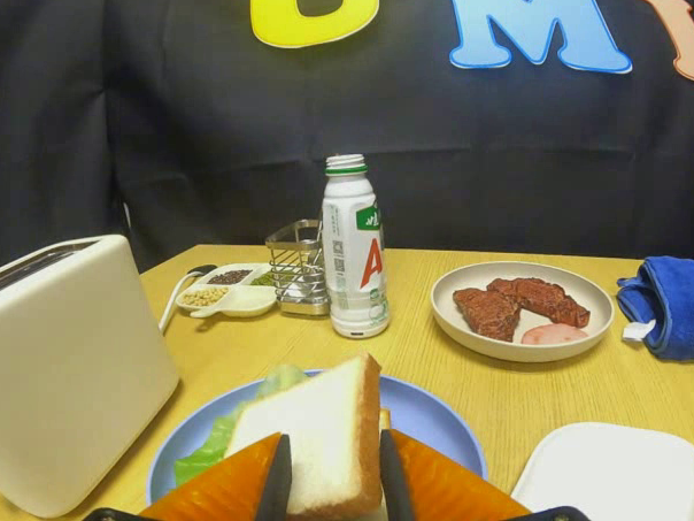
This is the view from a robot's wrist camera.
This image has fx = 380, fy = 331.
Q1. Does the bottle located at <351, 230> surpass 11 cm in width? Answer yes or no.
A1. No.

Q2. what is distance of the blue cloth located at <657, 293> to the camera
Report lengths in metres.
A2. 0.275

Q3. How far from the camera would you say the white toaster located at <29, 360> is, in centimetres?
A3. 15.9

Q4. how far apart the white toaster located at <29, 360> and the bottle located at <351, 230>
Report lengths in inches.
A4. 11.1

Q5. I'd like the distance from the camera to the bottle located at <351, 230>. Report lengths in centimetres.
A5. 33.7

